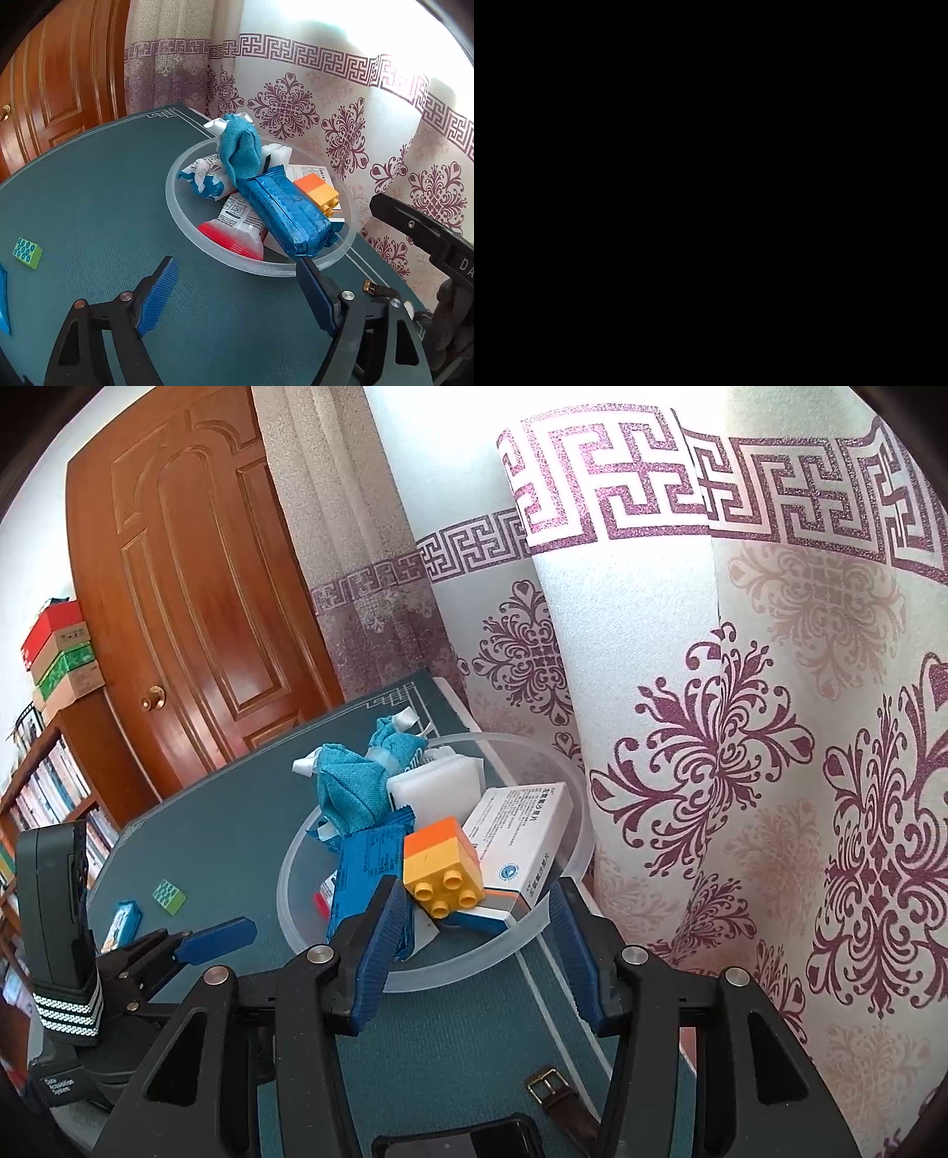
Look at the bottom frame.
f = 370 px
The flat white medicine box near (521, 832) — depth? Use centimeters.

21.1

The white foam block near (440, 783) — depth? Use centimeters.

23.2

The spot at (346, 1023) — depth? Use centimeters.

6.2

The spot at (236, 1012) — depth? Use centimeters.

5.6

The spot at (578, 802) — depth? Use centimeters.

22.0

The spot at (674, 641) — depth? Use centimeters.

9.9

